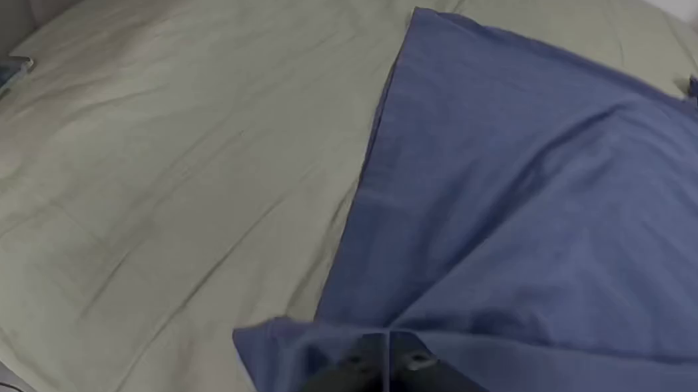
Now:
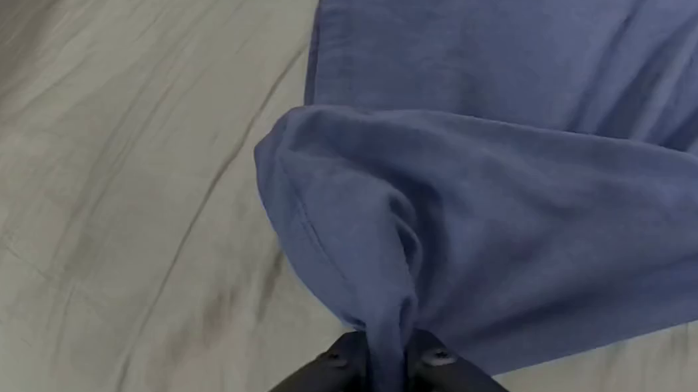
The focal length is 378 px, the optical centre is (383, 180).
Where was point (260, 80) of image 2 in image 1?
[318, 145]
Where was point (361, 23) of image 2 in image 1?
[402, 122]
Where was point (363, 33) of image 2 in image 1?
[402, 130]
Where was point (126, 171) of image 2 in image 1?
[195, 183]
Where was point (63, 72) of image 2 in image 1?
[146, 87]
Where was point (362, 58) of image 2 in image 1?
[398, 148]
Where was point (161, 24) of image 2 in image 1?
[241, 78]
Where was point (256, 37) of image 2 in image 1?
[319, 112]
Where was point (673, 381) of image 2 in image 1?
out of view
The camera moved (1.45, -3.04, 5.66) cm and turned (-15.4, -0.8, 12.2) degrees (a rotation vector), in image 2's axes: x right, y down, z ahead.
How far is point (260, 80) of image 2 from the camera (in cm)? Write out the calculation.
Match in image 1: (318, 145)
Lens distortion: too large to triangulate
Estimated depth ≈ 20.8 cm
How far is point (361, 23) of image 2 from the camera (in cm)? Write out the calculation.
Match in image 1: (402, 122)
Lens distortion: too large to triangulate
Estimated depth ≈ 23.0 cm
